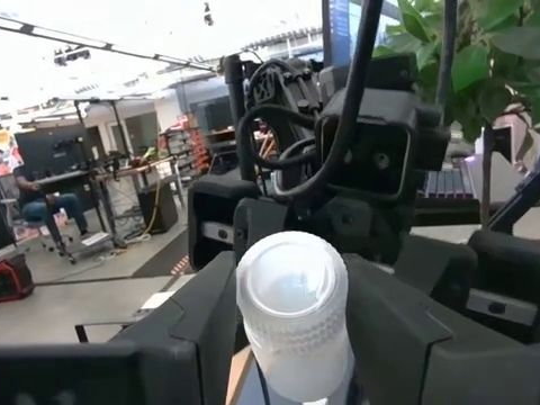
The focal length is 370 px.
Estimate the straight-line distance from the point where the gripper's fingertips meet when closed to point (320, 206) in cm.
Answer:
9.3

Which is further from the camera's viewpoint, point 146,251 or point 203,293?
point 146,251

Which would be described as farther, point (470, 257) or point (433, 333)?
point (470, 257)

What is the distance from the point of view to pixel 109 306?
8.765 ft

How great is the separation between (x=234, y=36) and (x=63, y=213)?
2865mm

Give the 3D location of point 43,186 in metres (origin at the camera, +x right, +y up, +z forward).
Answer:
(-2.289, 0.165, 3.567)

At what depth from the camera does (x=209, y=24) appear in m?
4.388

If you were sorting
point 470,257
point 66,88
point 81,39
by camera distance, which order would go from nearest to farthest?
point 470,257 → point 81,39 → point 66,88

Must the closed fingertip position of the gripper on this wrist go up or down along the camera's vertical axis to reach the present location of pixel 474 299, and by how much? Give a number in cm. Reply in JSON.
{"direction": "down", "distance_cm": 2.4}

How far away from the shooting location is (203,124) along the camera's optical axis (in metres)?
4.975

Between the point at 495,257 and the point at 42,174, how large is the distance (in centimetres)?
415.2

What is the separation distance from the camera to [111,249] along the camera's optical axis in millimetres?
3916

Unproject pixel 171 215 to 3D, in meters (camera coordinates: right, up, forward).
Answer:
(-1.204, -0.158, 4.397)

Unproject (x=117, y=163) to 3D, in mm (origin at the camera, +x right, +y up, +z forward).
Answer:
(-1805, 458, 4233)

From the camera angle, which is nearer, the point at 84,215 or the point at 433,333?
the point at 433,333

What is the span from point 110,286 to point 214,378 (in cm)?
334.4

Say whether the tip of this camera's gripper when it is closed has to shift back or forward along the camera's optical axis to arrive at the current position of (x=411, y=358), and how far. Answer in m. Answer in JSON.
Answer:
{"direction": "back", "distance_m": 0.044}

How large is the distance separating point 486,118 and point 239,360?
30.7cm

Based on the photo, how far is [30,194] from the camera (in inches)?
140.09

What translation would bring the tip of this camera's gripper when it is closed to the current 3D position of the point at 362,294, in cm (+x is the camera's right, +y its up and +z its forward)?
(1.6, -0.1, -2.4)

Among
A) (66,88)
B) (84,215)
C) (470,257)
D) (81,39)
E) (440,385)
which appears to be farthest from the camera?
(66,88)

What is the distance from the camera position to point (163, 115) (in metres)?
4.824

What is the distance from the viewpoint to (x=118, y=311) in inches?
101.71

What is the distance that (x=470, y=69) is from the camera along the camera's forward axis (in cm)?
31.0

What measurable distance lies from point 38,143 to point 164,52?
1.879 metres

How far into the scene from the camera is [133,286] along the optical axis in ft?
9.738

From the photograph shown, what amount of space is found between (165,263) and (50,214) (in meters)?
1.430
